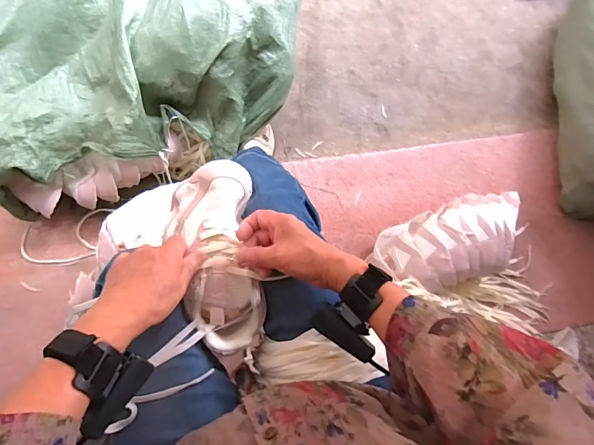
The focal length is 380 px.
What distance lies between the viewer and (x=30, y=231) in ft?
2.742

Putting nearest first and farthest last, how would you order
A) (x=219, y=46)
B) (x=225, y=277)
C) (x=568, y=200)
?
(x=225, y=277) → (x=219, y=46) → (x=568, y=200)

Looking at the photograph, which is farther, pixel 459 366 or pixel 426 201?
pixel 426 201

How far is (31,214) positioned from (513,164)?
3.933 feet

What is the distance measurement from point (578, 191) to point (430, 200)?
0.348 m

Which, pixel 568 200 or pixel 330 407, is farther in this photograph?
pixel 568 200

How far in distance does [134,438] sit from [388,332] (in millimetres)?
290

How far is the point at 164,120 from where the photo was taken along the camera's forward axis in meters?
0.744

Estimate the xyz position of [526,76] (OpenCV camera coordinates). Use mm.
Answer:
(679, -438, 1117)

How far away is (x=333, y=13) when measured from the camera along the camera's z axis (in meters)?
1.073

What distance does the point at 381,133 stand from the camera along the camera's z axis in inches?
39.81

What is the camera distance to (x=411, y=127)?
102.5 centimetres

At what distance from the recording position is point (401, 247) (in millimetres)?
812

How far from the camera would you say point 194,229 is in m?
0.455

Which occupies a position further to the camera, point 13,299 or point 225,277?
point 13,299

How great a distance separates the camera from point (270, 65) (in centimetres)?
77.8

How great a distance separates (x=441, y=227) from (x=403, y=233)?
0.257 ft

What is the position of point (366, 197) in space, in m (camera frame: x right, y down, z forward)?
(0.174, -0.065, 0.951)

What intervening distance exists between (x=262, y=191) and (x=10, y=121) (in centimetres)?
52.0

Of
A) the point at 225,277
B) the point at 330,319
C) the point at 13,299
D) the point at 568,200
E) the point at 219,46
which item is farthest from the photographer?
the point at 568,200

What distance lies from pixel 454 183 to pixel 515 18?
24.40 inches

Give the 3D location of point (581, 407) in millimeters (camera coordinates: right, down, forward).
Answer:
(183, 118, 259)

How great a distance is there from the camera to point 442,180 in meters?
0.987
